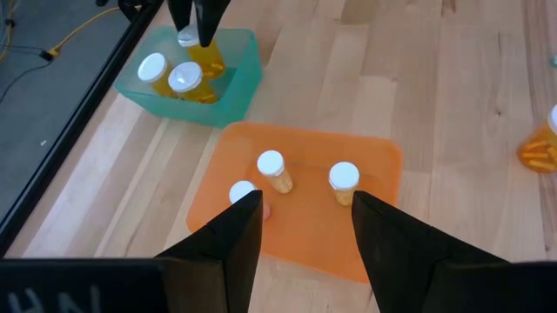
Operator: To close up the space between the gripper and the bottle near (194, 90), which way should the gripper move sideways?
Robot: left
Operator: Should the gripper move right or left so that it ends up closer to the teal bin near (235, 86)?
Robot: left
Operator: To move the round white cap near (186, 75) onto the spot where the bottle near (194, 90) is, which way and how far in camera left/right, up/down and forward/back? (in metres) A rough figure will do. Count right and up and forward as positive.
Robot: (0.01, -0.02, 0.00)
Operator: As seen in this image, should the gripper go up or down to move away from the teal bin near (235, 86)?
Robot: down
